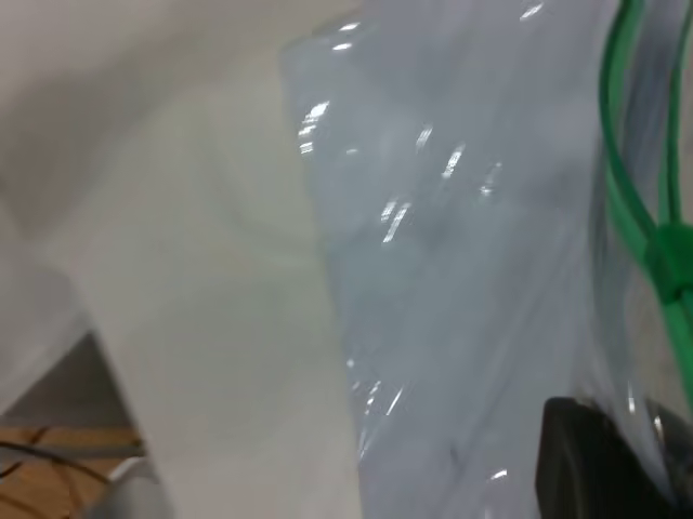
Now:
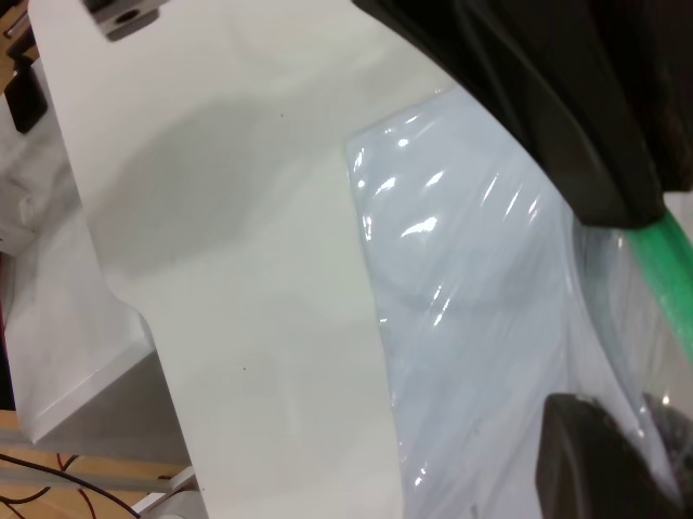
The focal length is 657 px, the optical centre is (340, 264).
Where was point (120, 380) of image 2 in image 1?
[77, 348]
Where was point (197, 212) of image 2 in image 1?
[118, 160]
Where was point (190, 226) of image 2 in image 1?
[112, 176]
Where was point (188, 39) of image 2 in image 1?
out of view
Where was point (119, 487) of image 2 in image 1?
[92, 455]
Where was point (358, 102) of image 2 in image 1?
[275, 25]
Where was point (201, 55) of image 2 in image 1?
out of view
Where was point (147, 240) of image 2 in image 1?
[70, 195]
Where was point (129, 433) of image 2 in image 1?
[94, 400]
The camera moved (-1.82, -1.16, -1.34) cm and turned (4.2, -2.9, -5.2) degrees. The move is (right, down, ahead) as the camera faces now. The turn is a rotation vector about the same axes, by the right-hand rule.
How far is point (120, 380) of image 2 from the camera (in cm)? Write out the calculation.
In image 1: (77, 348)
Lens distortion: small
Without the rotation = (77, 348) rotated by (-4.2, 2.9, 5.2) degrees = (104, 373)
Disparity in x = 104 - 120 = -16 px
Pixels from centre = 104 - 340 = -236 px
Depth = (focal length * move right - pixels from centre * move ahead) / disparity = (657 * (-1.82) - (-236) * (-1.34)) / (-16) = (-1195.74 - 316.24) / (-16) = -1511.98 / (-16) = 94.5 cm
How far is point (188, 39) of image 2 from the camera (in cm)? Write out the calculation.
In image 1: out of view, so can't triangulate
Estimated depth ~ 52.6 cm
